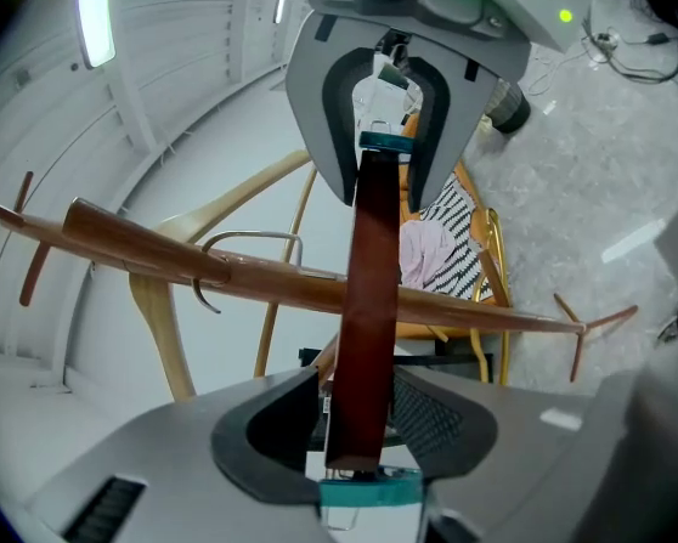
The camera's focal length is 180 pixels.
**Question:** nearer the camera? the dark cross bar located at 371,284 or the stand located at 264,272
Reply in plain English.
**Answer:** The dark cross bar, it seems.

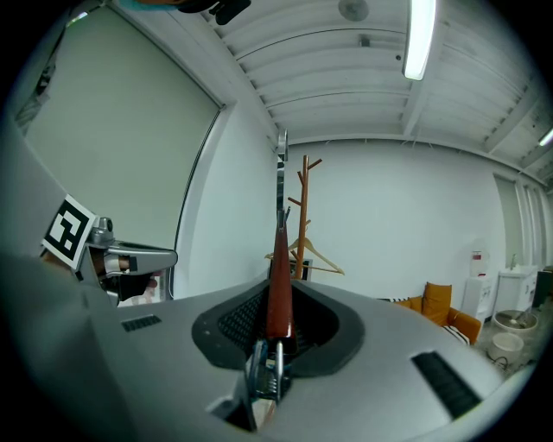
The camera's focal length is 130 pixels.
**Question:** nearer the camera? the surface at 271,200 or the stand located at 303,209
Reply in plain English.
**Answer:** The stand located at 303,209, it seems.

